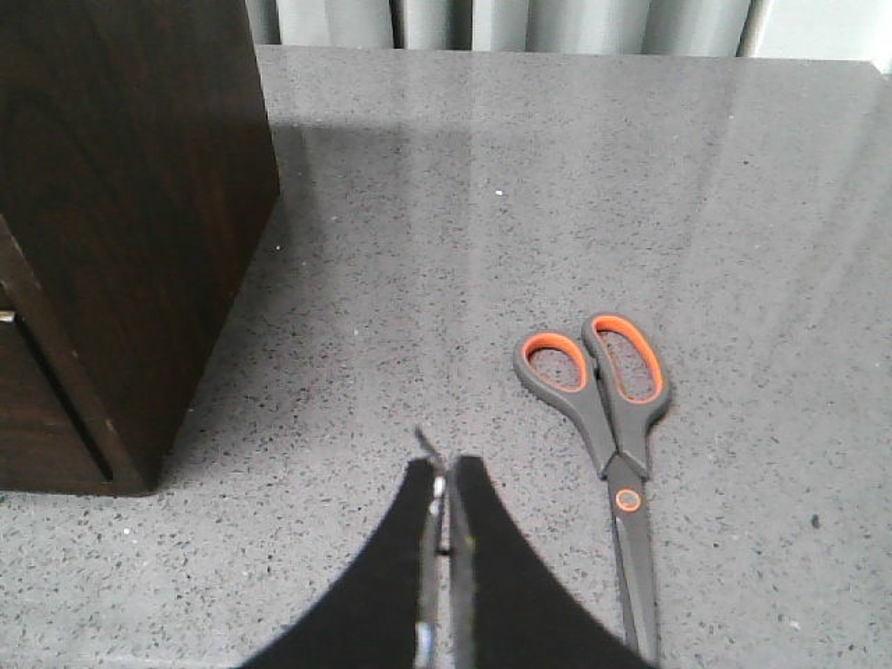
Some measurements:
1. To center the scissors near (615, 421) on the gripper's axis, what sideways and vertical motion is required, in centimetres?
It's 8.2 cm to the right and 9.2 cm down in the gripper's frame.
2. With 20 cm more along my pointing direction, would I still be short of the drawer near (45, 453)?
No
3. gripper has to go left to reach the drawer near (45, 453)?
Yes
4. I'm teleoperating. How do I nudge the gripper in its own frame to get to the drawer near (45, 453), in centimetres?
The fingertips will meet the drawer near (45, 453) after a gripper-frame move of 16.6 cm to the left, 8.1 cm down and 15.1 cm forward.
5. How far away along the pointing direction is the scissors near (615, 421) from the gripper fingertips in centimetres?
19.4 cm or so.
